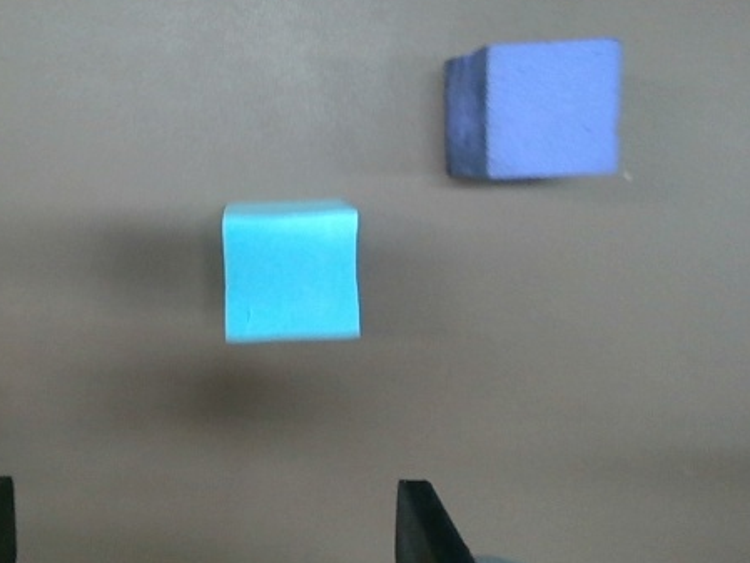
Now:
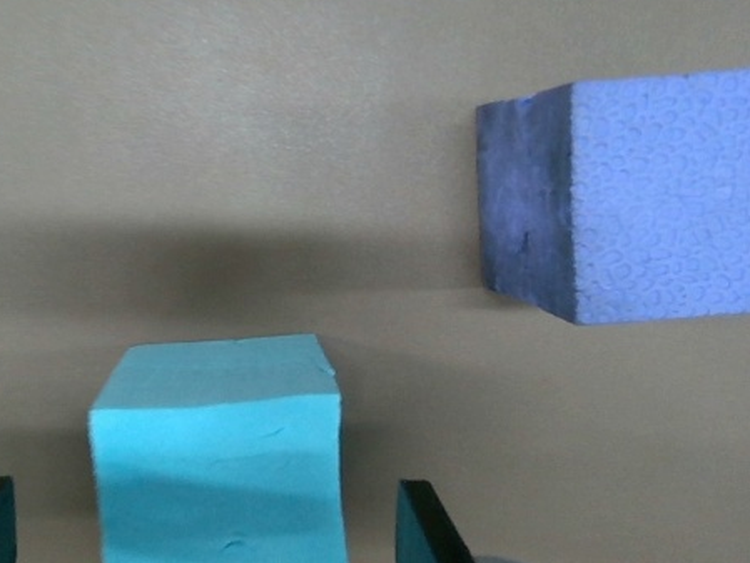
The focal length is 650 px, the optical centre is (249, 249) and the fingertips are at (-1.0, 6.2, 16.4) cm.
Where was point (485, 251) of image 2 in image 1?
[447, 150]
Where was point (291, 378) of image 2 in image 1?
[330, 207]
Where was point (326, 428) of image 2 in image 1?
[349, 231]
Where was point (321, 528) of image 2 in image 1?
[345, 288]
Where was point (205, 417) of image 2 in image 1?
[283, 223]
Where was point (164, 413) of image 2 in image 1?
[262, 220]
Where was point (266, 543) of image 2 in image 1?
[314, 296]
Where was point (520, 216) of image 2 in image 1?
[465, 125]
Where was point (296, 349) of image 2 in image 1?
[333, 201]
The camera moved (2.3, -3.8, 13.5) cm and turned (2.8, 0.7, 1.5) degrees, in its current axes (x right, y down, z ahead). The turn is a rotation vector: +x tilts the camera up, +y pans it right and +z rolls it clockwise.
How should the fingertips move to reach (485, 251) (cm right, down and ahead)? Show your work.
Same point in image 1: (447, 150)
Lens distortion: small
With the camera's turn undone = (447, 150) rotated by (-2.8, -0.7, -1.5) degrees = (435, 178)
Shift in y = 178 - 251 = -73 px
Pixels from centre = 178 - 249 = -71 px
Depth = (focal length * move down - pixels from centre * move ahead) / shift = (650 * (-3.8) - (-71) * 13.5) / (-73) = (-2470 - (-958.5)) / (-73) = -1511.5 / (-73) = 20.7 cm
Right of the camera = (x - centre x) * depth / focal length = (485 - 249) * 20.7 / 650 = 7.5 cm
Down from the camera = (y - centre y) * depth / focal length = (251 - 249) * 20.7 / 650 = 0.1 cm
From the fingertips = (right, down, depth) - fingertips = (7.5, 0.1, 20.7) - (-1.0, 6.2, 16.4) = (8.5, -6.1, 4.3) cm
Between the fingers? no
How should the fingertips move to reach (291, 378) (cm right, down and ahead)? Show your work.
Same point in image 1: (330, 207)
Lens distortion: small
With the camera's turn undone = (330, 207) rotated by (-2.8, -0.7, -1.5) degrees = (321, 237)
Shift in y = 237 - 378 = -141 px
Pixels from centre = 237 - 249 = -12 px
Depth = (focal length * move down - pixels from centre * move ahead) / shift = (650 * (-3.8) - (-12) * 13.5) / (-141) = (-2470 - (-162)) / (-141) = -2308 / (-141) = 16.4 cm
Right of the camera = (x - centre x) * depth / focal length = (291 - 249) * 16.4 / 650 = 1.1 cm
Down from the camera = (y - centre y) * depth / focal length = (378 - 249) * 16.4 / 650 = 3.3 cm
From the fingertips = (right, down, depth) - fingertips = (1.1, 3.3, 16.4) - (-1.0, 6.2, 16.4) = (2.1, -2.9, 0.0) cm
Between the fingers? no
